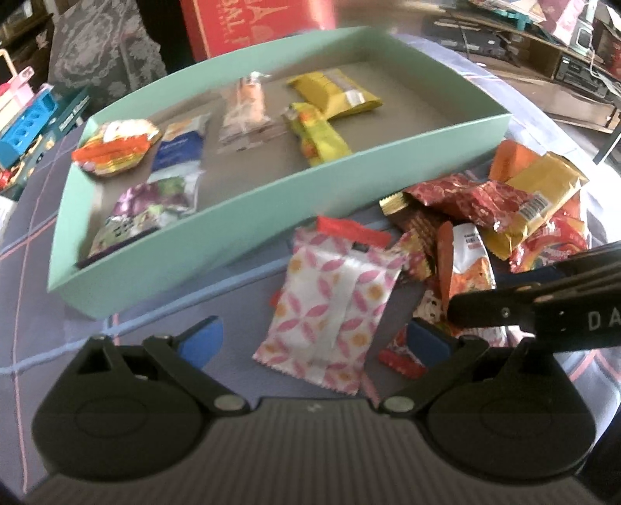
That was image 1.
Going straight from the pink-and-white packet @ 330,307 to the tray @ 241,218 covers 0.070 metres.
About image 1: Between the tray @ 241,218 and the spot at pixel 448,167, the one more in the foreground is the tray @ 241,218.
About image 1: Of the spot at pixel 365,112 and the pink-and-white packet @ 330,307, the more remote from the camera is the spot at pixel 365,112.
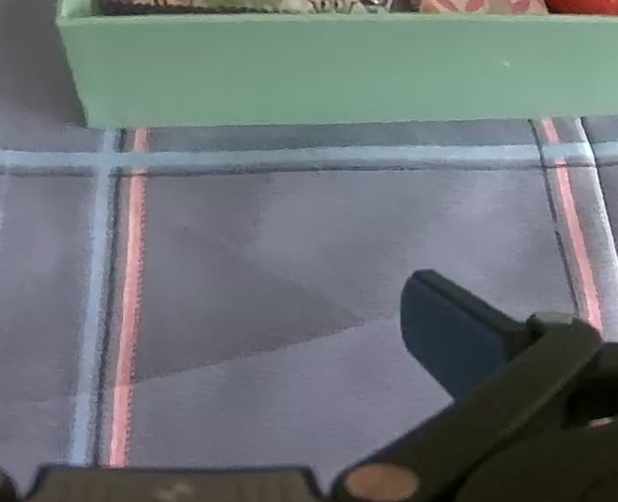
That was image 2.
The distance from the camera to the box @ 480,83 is 0.232 metres.
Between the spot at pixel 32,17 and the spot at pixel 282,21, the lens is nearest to the spot at pixel 282,21.
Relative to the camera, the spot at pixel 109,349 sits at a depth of 0.208 metres.
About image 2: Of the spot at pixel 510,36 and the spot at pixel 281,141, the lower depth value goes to the spot at pixel 510,36.
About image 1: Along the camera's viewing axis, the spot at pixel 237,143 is 0.227 metres out.
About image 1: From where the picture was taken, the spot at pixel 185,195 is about 0.197 metres away.
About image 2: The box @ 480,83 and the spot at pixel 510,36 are 0.025 metres apart.
